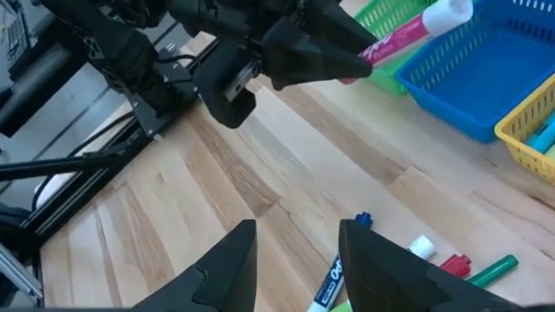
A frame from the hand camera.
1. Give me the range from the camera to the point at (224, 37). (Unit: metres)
0.308 metres
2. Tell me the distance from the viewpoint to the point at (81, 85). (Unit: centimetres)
304.5 centimetres
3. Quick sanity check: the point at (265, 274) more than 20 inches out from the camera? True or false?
false
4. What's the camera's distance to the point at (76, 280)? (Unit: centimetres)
53.6 centimetres
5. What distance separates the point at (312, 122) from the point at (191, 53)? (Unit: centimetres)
35.4 centimetres
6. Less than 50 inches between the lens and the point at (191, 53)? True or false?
true
